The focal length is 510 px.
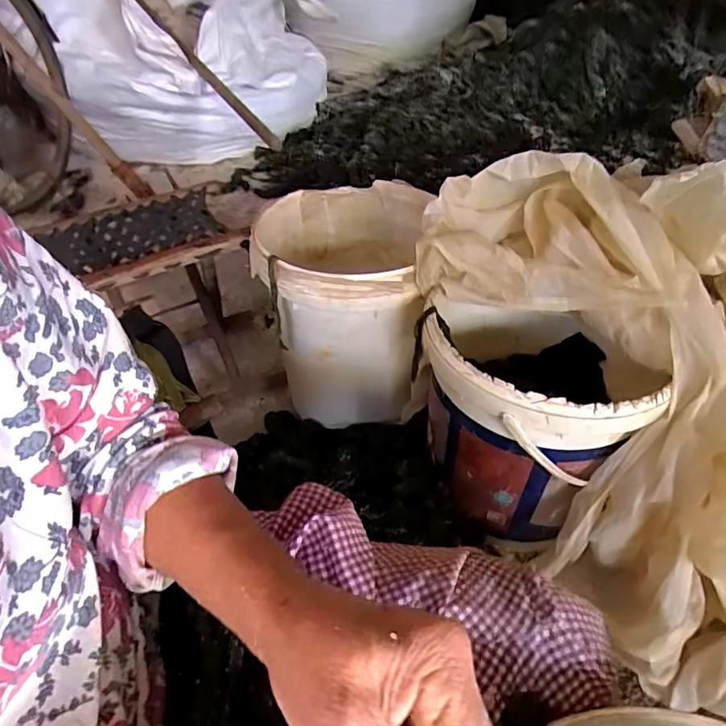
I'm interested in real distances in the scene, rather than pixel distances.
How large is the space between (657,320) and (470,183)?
27.9cm

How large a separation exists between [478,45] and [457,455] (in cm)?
229.8

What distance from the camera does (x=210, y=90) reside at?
128.0 cm

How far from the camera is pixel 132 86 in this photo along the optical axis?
4.160ft

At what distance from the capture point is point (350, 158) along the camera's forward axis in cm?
145.3

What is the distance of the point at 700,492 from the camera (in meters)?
0.499

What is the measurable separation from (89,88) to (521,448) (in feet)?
4.545

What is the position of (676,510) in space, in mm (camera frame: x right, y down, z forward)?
(318, 150, 517)

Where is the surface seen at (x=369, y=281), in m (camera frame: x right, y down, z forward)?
(0.008, -0.103, 0.645)

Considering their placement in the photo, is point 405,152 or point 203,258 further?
point 405,152

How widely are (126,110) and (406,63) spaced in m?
1.194

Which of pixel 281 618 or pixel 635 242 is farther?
pixel 635 242

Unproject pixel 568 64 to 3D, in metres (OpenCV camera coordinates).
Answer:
(0.838, -1.216, 2.075)

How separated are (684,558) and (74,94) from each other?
1.620 metres

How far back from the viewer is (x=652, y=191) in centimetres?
56.0

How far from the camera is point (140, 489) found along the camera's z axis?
0.831 ft

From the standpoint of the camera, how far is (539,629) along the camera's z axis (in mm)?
331

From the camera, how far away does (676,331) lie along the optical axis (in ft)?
1.762

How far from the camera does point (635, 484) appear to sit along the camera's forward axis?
1.807 ft

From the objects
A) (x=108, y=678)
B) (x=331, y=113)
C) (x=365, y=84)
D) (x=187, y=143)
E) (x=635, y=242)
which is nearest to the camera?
(x=108, y=678)

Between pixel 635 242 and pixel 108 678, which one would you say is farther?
pixel 635 242

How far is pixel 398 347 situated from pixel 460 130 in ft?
3.401

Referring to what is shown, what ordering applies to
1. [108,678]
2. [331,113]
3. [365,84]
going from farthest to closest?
[365,84], [331,113], [108,678]
